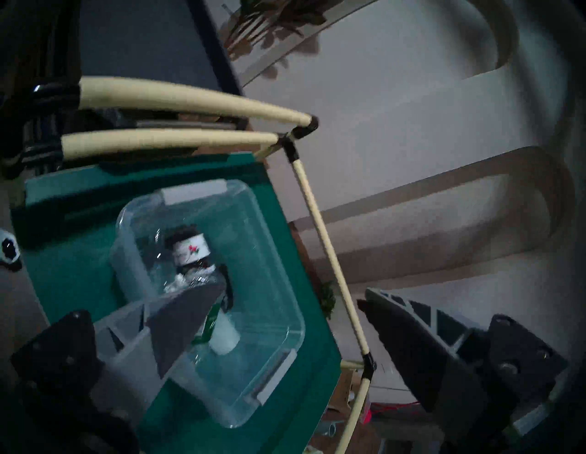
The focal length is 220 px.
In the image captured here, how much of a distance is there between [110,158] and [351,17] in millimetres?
1934

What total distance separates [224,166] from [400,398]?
12.580 ft

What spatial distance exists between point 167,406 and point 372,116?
1912mm

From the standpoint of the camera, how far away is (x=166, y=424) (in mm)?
288

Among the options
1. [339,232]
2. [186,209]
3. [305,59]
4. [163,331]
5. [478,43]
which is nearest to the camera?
[163,331]

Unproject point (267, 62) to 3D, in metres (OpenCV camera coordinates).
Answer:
(-0.189, -1.353, 1.715)

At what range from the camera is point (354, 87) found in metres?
1.59

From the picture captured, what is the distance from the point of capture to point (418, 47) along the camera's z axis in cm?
129.5

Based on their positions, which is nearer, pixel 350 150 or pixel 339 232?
pixel 350 150

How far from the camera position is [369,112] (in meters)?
1.61

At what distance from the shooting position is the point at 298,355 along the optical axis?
0.60m

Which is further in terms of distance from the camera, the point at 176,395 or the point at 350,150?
the point at 350,150

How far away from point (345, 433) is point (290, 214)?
1.62 metres

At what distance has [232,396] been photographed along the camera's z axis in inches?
10.54

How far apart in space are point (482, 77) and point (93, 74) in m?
1.82

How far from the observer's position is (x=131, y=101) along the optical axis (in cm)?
18.5

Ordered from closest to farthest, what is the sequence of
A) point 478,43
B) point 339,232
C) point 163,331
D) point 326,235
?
point 163,331
point 326,235
point 478,43
point 339,232

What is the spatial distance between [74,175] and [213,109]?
241mm

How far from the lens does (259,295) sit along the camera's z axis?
1.317ft

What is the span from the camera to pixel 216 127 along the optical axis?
0.43 m

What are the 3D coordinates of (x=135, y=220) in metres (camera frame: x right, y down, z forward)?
(-0.168, -0.006, 0.228)

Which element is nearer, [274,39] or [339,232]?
[274,39]

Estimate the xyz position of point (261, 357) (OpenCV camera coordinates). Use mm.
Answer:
(-45, 215, 346)
